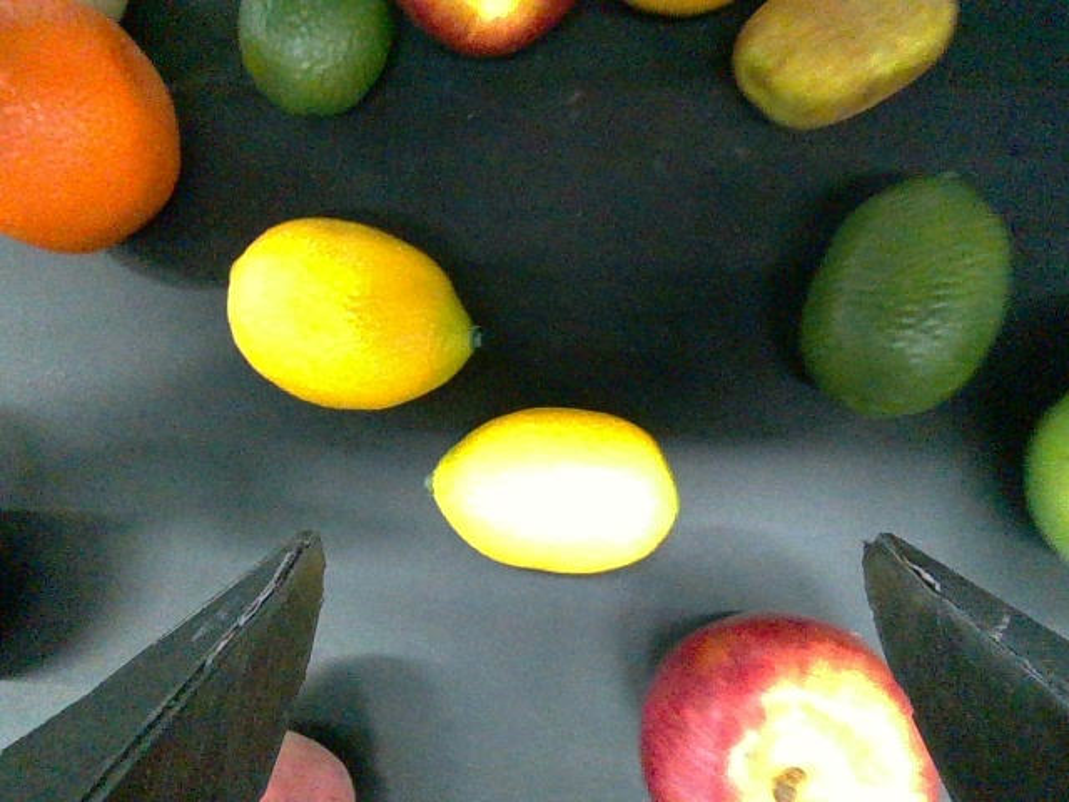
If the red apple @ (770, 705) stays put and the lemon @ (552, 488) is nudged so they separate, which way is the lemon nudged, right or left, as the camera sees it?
left

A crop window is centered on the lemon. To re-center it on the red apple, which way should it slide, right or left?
right

